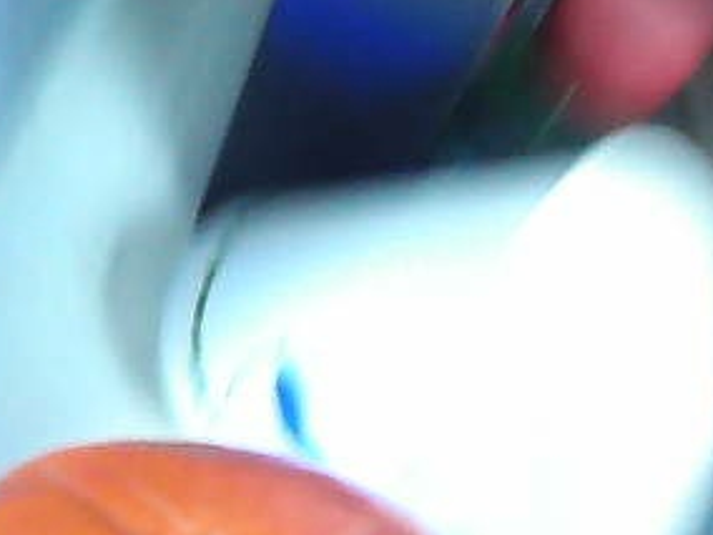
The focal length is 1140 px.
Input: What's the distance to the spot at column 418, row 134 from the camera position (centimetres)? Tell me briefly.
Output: The camera is separated from the spot at column 418, row 134 by 22.3 cm.
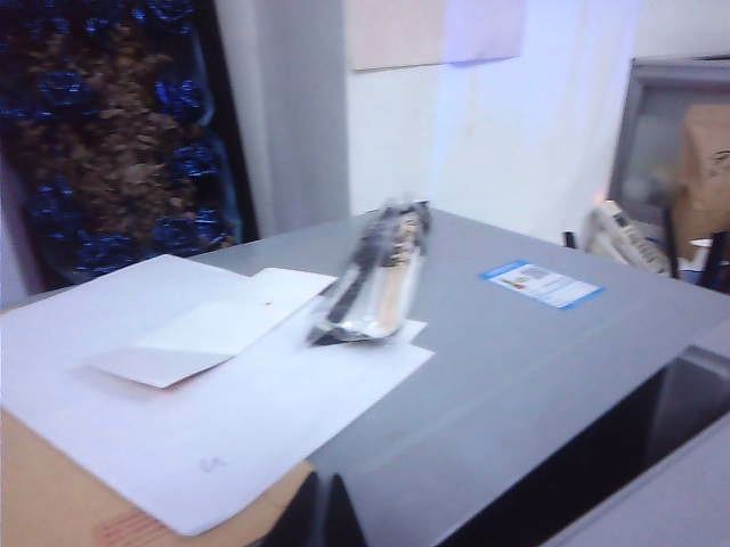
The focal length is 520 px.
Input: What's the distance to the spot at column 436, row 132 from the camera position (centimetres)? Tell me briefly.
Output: The camera is separated from the spot at column 436, row 132 by 65.2 cm.
